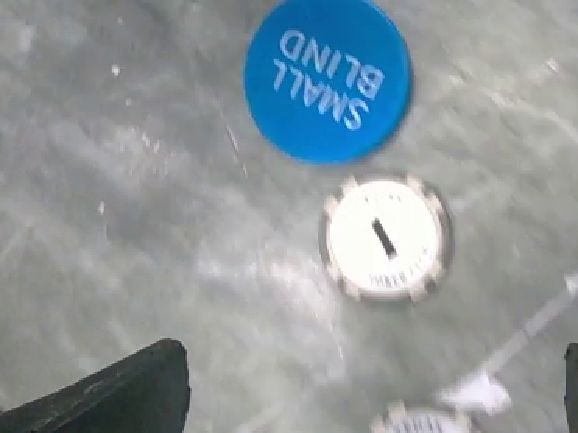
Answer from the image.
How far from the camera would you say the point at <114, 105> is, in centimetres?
23.2cm
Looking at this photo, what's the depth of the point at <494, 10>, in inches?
7.5in
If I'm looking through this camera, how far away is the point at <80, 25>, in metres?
0.236m
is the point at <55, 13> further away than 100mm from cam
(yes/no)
yes
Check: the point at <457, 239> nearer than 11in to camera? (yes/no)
yes
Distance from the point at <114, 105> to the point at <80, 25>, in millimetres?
28mm
